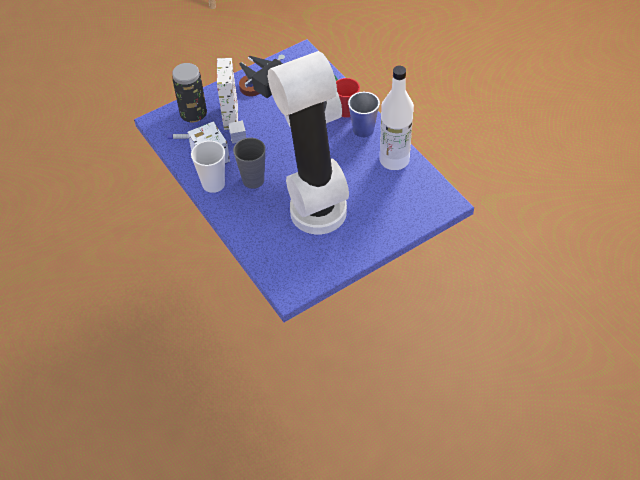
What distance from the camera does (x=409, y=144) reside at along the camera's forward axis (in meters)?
2.252

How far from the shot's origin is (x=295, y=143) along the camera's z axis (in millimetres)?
2029

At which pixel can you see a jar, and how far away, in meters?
(189, 92), 2.324 meters

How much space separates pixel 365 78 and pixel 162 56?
82.5cm

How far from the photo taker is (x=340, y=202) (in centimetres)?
219.8

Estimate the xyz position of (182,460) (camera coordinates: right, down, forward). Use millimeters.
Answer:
(-399, 639, 2662)

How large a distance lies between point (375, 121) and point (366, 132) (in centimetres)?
3.6

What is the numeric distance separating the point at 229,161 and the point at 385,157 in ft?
1.298

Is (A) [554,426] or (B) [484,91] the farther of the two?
(B) [484,91]

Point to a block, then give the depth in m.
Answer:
(237, 131), 2.342 m

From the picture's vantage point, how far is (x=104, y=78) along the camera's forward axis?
11.897 feet

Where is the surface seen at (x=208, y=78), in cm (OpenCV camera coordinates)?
(-43.8, -63.5, 361.1)

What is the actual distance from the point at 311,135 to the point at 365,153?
367 millimetres

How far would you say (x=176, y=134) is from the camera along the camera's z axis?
93.52 inches

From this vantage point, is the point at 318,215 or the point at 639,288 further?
the point at 639,288

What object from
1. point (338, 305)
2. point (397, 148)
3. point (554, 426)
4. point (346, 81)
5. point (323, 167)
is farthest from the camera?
point (338, 305)

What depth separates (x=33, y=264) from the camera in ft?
10.153

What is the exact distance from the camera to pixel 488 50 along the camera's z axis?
3.664 metres

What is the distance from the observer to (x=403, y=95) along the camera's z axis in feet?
6.978
